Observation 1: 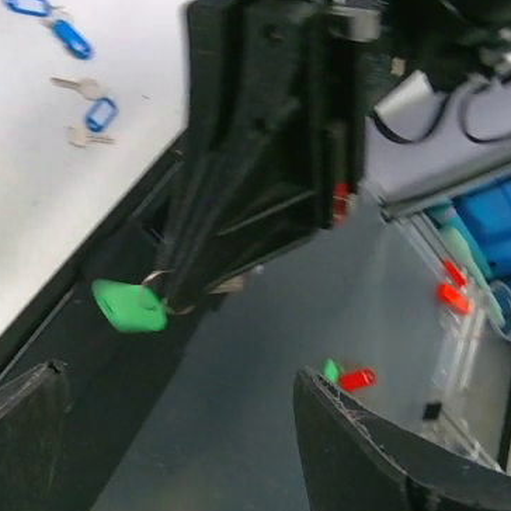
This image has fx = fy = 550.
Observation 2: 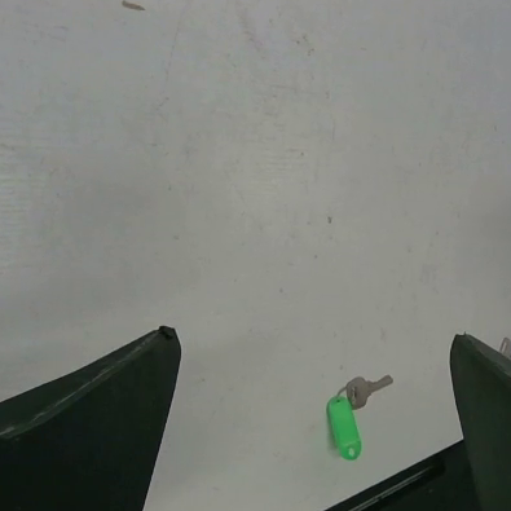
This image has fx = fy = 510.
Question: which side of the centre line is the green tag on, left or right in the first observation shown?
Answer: Left

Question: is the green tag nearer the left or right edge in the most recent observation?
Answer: Right

